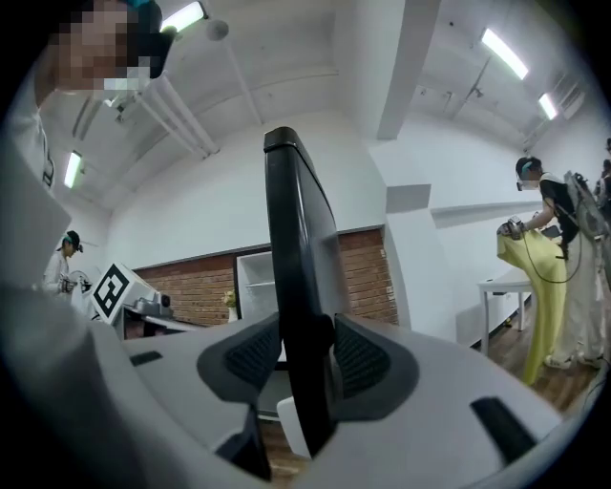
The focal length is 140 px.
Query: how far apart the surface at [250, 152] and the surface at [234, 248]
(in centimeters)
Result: About 113.9 cm
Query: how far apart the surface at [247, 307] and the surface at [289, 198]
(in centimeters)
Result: About 57.2 cm
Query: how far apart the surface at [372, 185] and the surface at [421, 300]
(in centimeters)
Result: About 101.4 cm
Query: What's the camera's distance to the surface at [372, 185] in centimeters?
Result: About 116.5 cm
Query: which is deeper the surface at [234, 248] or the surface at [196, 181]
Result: The surface at [196, 181]
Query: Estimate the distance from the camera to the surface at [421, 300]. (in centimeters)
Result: About 86.1 cm
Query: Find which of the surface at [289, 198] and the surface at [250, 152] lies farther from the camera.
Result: The surface at [250, 152]
